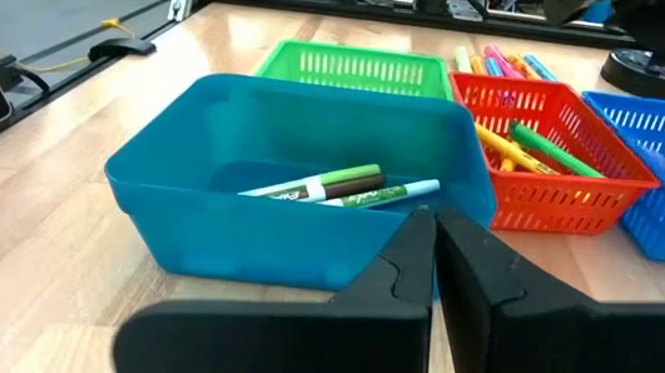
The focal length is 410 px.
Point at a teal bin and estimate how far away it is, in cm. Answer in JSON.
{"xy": [253, 133], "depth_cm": 29.3}
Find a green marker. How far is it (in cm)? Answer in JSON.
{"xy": [529, 139], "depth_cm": 34.1}
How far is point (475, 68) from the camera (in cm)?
50.5
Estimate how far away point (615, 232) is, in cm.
29.3
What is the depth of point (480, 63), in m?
0.524
